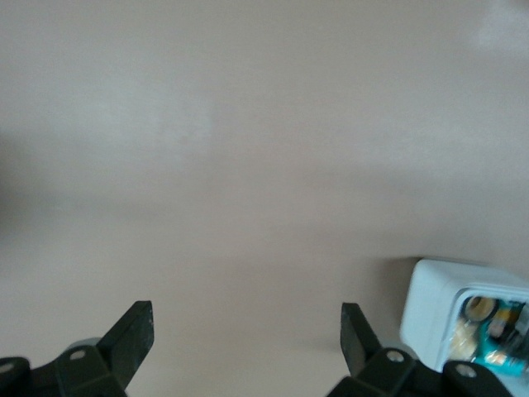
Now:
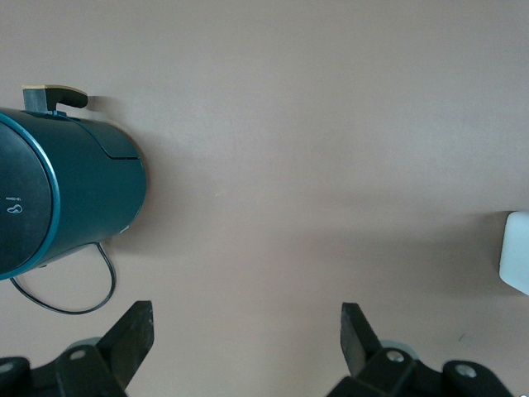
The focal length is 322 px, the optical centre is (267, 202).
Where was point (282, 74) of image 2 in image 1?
[142, 58]
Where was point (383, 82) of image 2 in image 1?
[273, 81]
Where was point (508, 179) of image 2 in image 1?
[421, 217]
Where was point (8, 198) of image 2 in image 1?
out of view
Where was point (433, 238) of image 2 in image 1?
[325, 282]
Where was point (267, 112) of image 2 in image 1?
[121, 106]
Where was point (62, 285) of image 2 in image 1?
out of view
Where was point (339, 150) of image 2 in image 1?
[212, 163]
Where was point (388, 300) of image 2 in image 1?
[267, 351]
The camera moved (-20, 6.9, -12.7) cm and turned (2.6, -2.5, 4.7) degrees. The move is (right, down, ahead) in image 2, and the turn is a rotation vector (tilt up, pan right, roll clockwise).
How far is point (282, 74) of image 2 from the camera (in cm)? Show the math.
In image 1: (142, 58)
Lens distortion: small
With the camera's turn undone = (142, 58) rotated by (-2.6, 2.5, -4.7) degrees = (150, 87)
Shift in x = 150 - 282 = -132 px
Pixels from centre = 150 - 267 = -117 px
Depth = (focal length * move right - pixels from centre * move ahead) / shift = (322 * (-20) - (-117) * (-12.7)) / (-132) = (-6440 - 1485.9) / (-132) = -7925.9 / (-132) = 60.0 cm
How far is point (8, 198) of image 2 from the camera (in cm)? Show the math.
In image 1: out of view, so can't triangulate
Depth by eye: about 37.2 cm
